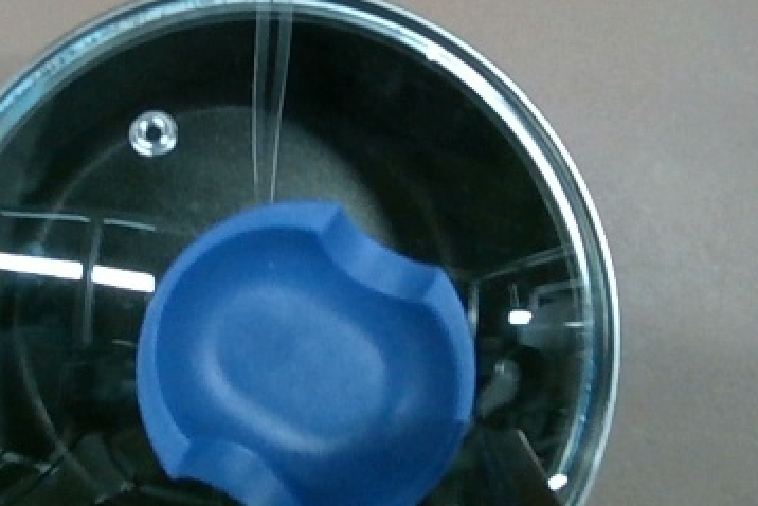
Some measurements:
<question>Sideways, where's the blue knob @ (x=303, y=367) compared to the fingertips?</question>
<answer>Right by 1.3 cm</answer>
